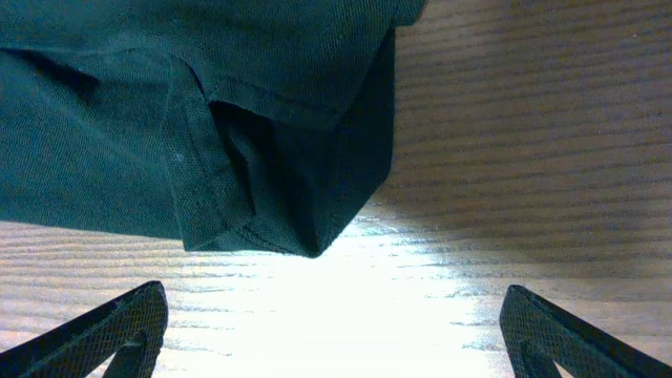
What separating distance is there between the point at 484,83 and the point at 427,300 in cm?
8.2

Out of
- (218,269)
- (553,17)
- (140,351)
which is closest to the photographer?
(140,351)

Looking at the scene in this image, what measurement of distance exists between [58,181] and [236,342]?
10.7 cm

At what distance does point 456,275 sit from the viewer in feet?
0.415

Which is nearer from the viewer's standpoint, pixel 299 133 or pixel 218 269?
pixel 299 133

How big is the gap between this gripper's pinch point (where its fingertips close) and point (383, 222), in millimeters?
45

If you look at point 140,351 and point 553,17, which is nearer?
point 140,351

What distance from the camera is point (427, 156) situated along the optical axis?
0.124m

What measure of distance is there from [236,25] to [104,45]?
0.186 ft

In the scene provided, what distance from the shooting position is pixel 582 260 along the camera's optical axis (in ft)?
0.385

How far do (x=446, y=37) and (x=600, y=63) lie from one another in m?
0.049

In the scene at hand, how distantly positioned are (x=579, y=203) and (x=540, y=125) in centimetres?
3.0

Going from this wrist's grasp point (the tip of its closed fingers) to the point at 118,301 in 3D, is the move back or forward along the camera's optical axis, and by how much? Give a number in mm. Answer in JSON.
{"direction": "back", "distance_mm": 17}

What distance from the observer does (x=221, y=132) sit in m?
0.122

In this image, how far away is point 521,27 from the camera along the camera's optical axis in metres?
0.113

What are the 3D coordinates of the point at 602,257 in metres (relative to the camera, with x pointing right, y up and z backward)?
(0.093, -0.024, -0.116)

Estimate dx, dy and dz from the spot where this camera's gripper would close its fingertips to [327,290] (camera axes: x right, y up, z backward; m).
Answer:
(-0.002, -0.007, -0.042)

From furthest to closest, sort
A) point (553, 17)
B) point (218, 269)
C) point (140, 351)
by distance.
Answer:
point (218, 269)
point (553, 17)
point (140, 351)

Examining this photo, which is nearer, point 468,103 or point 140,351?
point 140,351

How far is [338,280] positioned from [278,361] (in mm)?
46

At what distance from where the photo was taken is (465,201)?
0.403ft

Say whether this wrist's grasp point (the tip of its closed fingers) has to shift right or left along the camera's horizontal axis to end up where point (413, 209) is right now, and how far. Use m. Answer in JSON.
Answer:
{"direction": "right", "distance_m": 0.030}

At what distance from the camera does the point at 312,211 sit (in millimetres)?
127

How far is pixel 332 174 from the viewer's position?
12.4cm

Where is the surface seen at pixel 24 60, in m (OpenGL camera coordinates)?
(-0.129, 0.053, -0.142)

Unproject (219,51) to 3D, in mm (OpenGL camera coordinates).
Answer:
(-41, 49, -123)

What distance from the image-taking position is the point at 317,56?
0.389ft
